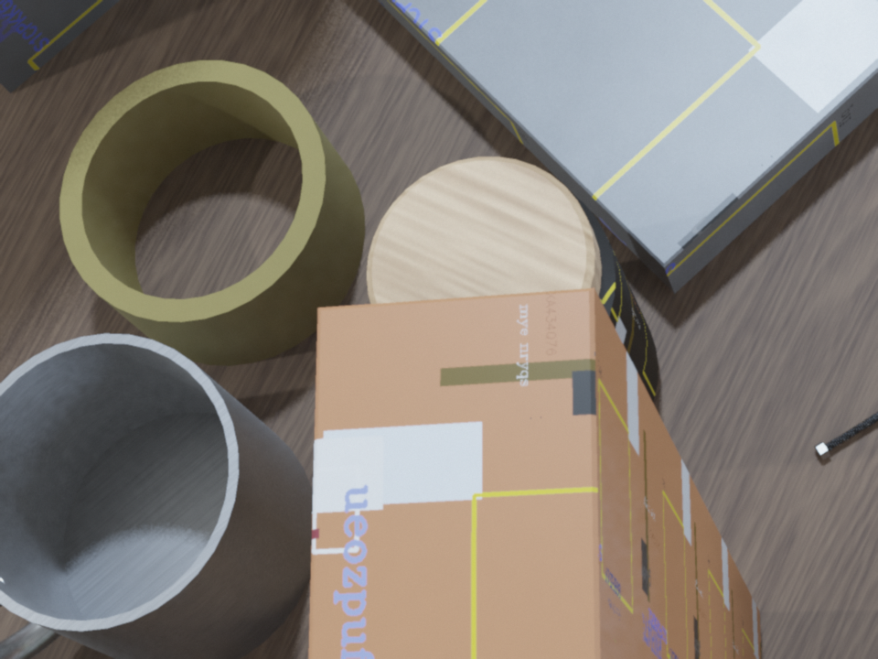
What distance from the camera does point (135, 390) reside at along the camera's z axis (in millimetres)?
686

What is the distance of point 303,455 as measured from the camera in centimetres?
70.3

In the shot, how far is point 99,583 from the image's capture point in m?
0.701

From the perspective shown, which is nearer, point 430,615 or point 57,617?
point 430,615

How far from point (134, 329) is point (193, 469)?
0.058 m

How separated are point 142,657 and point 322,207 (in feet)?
0.499

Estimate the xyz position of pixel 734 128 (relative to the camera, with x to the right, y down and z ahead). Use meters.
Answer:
(0.094, -0.064, 0.673)

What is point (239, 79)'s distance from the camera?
69.7cm

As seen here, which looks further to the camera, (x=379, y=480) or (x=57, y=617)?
(x=57, y=617)

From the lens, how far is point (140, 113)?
0.708 metres

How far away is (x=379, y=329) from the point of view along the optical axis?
375 millimetres

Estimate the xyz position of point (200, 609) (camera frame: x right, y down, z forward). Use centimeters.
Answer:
(-7.1, 8.3, 63.1)

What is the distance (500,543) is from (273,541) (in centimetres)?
30.2

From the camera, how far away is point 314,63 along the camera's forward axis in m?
0.747

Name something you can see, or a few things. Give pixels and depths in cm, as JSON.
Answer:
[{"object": "bolt", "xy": [844, 437], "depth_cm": 65.8}]

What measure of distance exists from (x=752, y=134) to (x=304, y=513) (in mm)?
187

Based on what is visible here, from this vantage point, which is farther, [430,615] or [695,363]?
[695,363]

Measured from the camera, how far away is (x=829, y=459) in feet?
2.167
